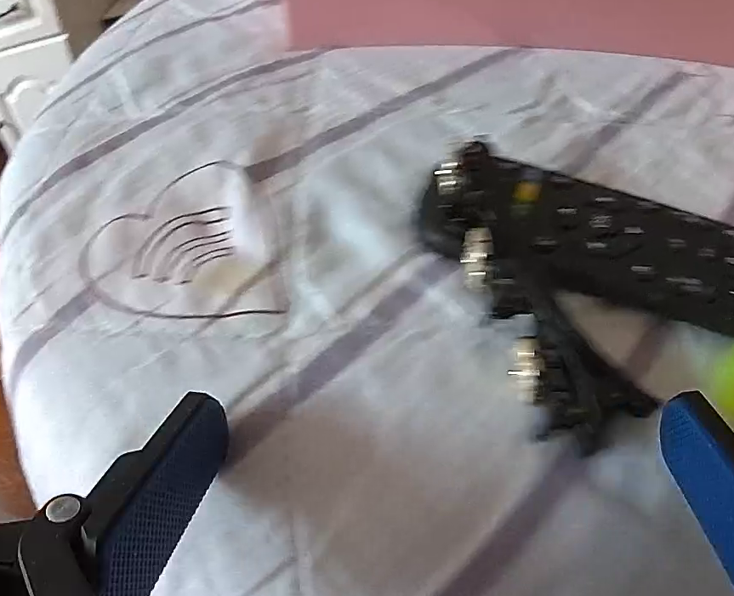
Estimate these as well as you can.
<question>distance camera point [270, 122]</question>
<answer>18.3 centimetres</answer>
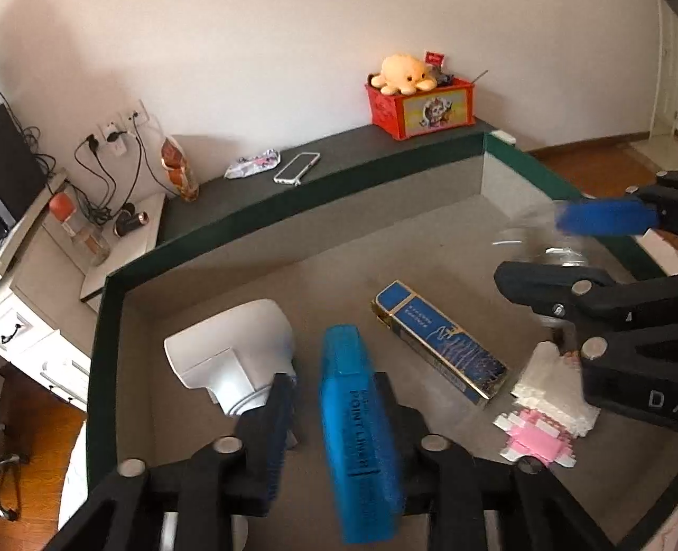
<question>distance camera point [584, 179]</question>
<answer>131.7 centimetres</answer>
